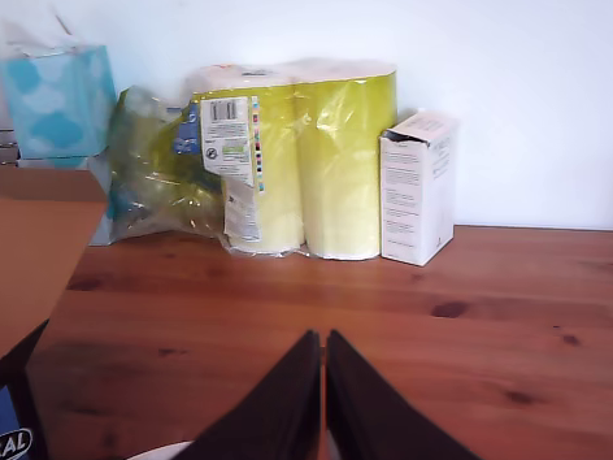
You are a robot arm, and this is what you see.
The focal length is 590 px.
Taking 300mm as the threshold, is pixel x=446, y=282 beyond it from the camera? yes
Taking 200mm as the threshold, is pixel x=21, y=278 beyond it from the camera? yes
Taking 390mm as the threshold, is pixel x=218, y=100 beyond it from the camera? yes
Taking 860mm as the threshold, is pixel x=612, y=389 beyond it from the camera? no
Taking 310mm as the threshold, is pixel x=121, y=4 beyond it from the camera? yes
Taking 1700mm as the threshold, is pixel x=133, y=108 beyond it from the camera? no
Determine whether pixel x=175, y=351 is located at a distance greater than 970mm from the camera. no
